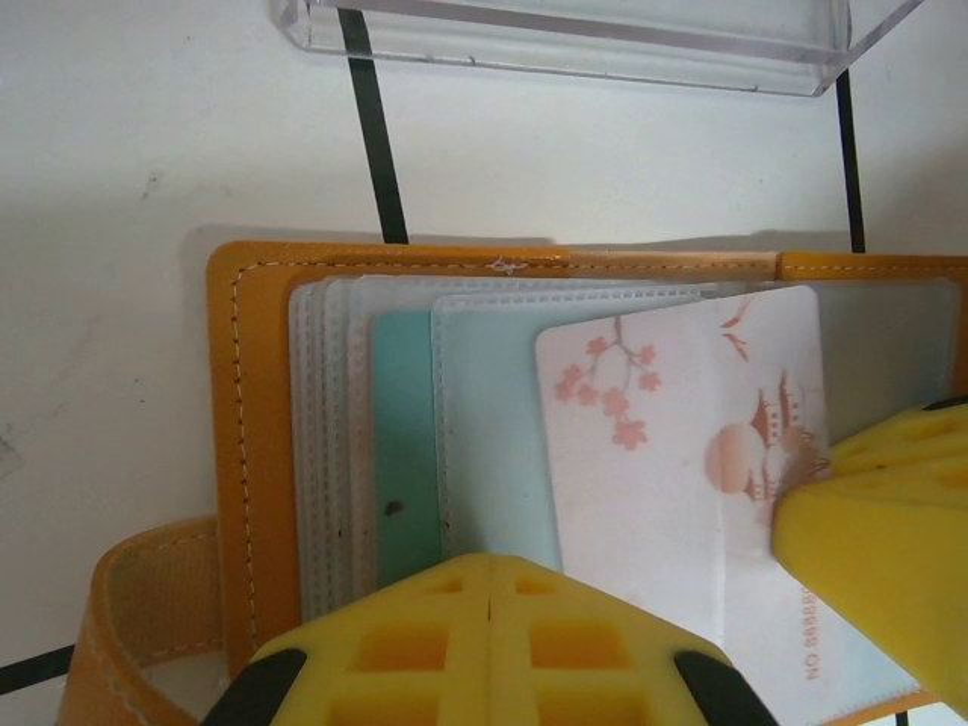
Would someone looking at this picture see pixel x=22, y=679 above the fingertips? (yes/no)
No.
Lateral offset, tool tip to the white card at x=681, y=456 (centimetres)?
Right 3.3 centimetres.
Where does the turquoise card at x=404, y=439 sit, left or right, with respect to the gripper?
Left.
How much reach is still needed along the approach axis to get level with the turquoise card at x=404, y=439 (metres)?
0.006 metres.
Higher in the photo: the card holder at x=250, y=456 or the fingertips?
The card holder at x=250, y=456.
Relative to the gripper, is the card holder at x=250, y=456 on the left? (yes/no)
Yes.
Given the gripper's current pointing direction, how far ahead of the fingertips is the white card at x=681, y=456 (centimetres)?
1.7 centimetres.
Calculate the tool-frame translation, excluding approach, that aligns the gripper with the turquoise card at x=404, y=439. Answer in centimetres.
Left 1.3 centimetres and up 2.3 centimetres.
